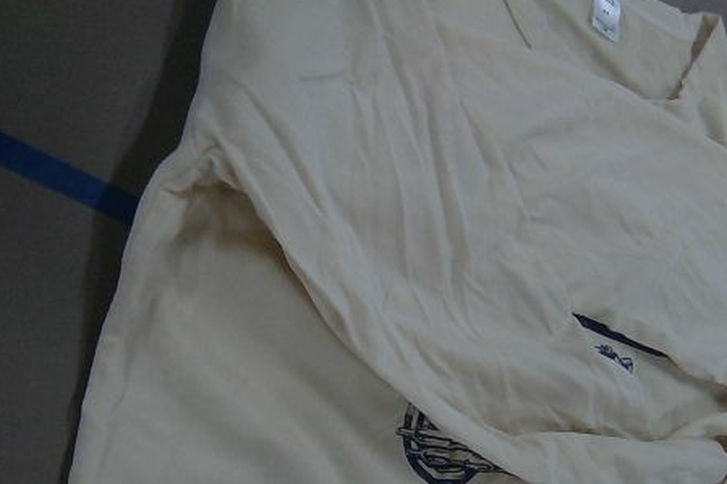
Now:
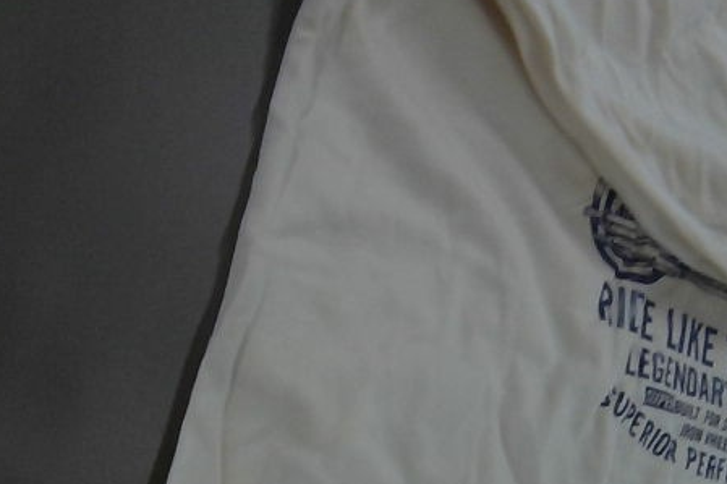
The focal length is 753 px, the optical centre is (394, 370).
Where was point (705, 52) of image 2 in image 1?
[507, 268]
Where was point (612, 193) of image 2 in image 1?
[421, 413]
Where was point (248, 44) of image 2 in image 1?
[58, 355]
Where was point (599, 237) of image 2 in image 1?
[412, 451]
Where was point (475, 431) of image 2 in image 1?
out of view
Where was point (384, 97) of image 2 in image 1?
[194, 377]
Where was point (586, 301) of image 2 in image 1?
out of view
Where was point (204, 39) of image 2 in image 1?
[15, 359]
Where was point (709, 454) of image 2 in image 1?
out of view
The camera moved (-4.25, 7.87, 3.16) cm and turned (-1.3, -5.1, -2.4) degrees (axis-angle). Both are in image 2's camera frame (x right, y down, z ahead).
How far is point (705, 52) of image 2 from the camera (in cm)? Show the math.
Same point in image 1: (507, 268)
Lens distortion: small
Corrected for the turn = (507, 268) rotated by (1.3, 5.1, 2.4) degrees = (582, 255)
Shift in y = 255 - 52 = 203 px
Pixels from centre = 255 - 370 = -115 px
Depth = (focal length * move down - pixels from centre * move ahead) / shift = (753 * 7.87 - (-115) * 3.16) / 203 = (5926.11 - (-363.4)) / 203 = 6289.51 / 203 = 31.0 cm
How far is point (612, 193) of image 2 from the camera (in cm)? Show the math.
Same point in image 1: (421, 413)
Lens distortion: small
Corrected for the turn = (421, 413) rotated by (1.3, 5.1, 2.4) degrees = (487, 399)
Shift in y = 399 - 193 = 206 px
Pixels from centre = 399 - 370 = 29 px
Depth = (focal length * move down - pixels from centre * move ahead) / shift = (753 * 7.87 - 29 * 3.16) / 206 = (5926.11 - 91.64) / 206 = 5834.47 / 206 = 28.3 cm
